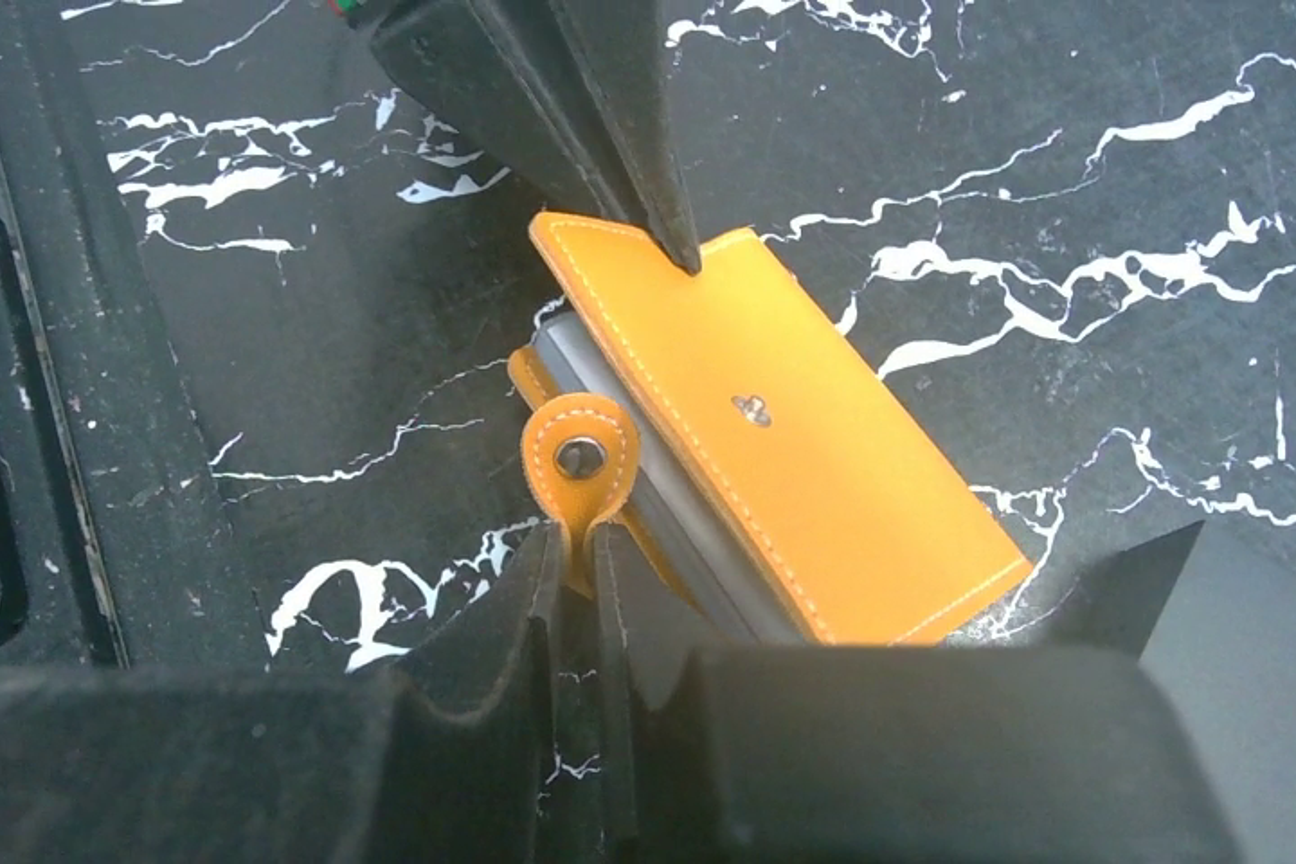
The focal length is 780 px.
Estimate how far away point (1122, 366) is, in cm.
19.6
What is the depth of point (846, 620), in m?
0.12
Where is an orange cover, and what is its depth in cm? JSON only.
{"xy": [854, 513], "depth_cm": 13.3}
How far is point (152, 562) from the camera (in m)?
0.18
